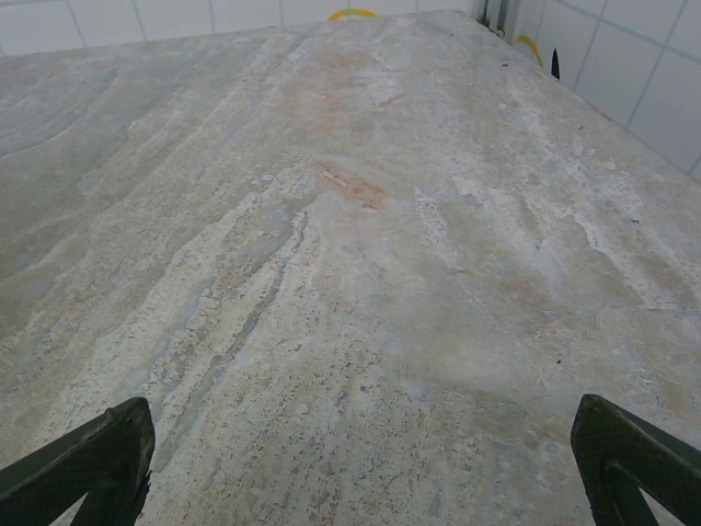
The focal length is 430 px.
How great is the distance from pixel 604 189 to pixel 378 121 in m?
0.144

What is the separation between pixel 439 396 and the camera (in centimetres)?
14.8

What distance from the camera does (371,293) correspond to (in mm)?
182

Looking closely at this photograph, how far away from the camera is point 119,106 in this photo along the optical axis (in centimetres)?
32.0

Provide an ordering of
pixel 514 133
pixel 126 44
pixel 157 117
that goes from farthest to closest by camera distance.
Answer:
pixel 126 44
pixel 157 117
pixel 514 133

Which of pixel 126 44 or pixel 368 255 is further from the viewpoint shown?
pixel 126 44

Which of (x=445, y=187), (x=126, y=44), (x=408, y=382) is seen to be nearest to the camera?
(x=408, y=382)

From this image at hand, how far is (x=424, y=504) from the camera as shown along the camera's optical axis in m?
0.124

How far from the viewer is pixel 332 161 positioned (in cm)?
25.5

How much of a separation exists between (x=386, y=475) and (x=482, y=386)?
0.150 feet

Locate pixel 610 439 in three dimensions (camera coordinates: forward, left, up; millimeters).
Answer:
(81, -49, -34)

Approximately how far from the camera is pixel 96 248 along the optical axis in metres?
0.208

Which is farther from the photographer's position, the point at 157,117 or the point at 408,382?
the point at 157,117

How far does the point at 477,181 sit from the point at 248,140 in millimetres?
146

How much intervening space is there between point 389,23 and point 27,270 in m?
0.393

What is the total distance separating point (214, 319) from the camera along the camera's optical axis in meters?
0.175

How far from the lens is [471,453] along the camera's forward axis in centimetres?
13.4

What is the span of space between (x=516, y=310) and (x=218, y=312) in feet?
0.399

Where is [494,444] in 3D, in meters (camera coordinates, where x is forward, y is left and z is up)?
(0.135, -0.044, -0.057)

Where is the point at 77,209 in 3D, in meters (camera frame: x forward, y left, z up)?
(0.231, 0.151, 0.029)

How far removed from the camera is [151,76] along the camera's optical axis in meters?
0.360

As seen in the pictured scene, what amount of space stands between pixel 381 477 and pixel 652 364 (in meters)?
0.106

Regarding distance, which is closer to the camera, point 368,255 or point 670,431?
point 670,431
